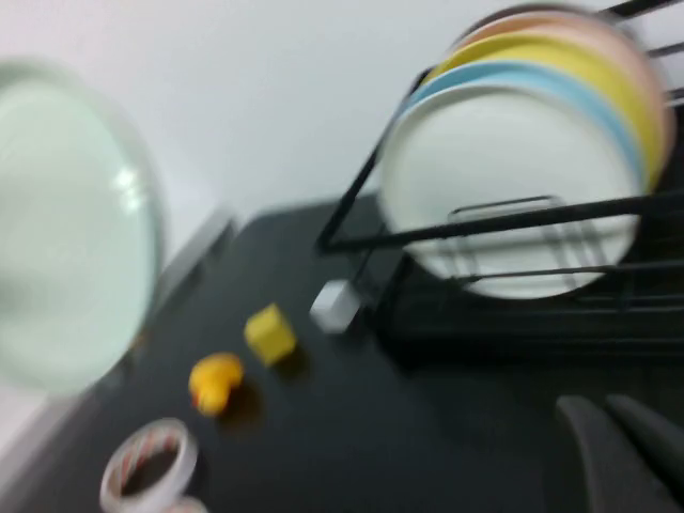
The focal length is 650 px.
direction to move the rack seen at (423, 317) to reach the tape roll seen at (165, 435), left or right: left
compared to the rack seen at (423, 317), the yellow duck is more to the left in this shot.
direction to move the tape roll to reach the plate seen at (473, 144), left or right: right
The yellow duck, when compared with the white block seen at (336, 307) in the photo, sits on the left.
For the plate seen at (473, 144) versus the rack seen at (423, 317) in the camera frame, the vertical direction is up.
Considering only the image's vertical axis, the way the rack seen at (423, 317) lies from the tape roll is up.
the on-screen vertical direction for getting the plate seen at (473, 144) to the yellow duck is down
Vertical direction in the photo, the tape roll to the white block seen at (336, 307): up.
